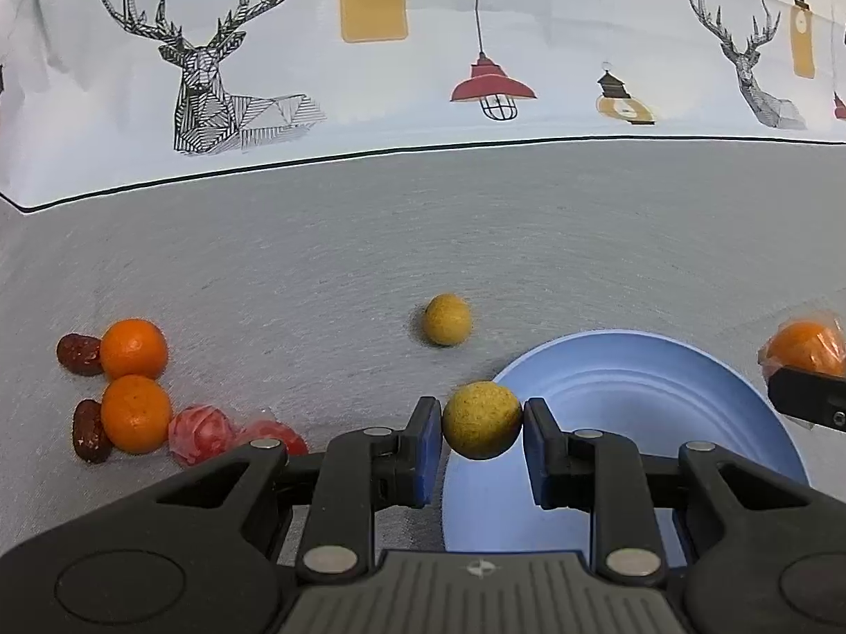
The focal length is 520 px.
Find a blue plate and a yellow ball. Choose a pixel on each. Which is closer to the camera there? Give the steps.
Blue plate: at (639, 377), depth: about 27.7 cm
Yellow ball: at (481, 420), depth: about 14.2 cm
Depths: 14.2 < 27.7
Closer: yellow ball
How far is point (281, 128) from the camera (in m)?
0.373
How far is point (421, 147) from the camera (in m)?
0.393
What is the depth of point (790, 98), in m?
0.603
